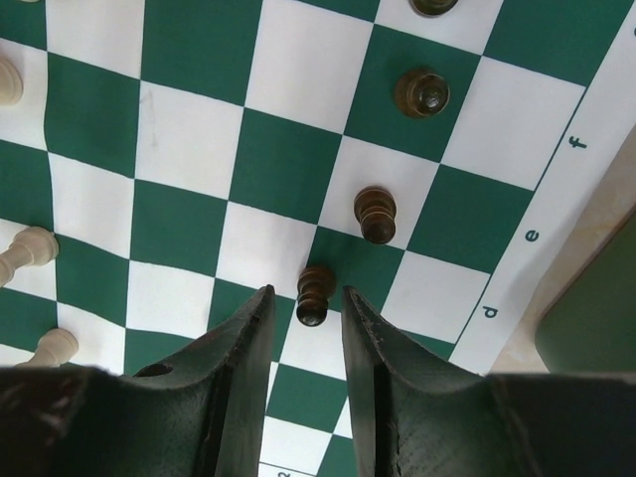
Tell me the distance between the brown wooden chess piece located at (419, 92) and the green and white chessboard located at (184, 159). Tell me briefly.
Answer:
My estimate is 9.0 centimeters.
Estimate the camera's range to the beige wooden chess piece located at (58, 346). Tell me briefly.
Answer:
It's about 18.5 centimeters away.
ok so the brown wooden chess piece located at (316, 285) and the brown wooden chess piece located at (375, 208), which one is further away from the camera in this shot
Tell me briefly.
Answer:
It would be the brown wooden chess piece located at (316, 285).
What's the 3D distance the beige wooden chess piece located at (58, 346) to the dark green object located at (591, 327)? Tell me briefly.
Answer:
About 22.9 centimeters, straight-line.
